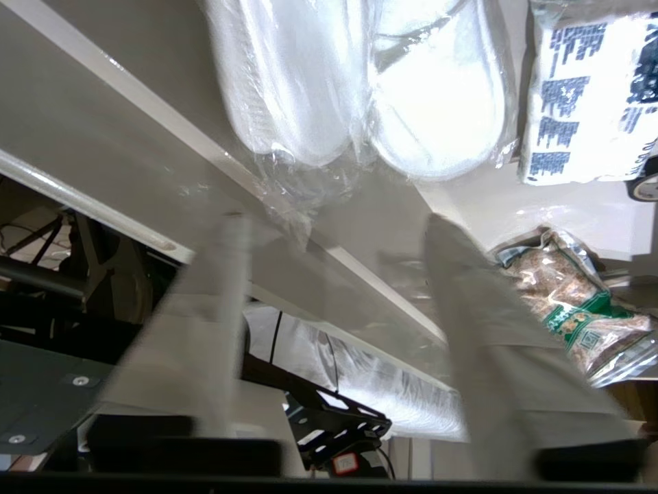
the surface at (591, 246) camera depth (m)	0.652
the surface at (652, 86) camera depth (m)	0.321
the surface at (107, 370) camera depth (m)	0.340
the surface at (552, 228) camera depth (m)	0.607
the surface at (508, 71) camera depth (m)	0.343
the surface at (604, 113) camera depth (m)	0.352
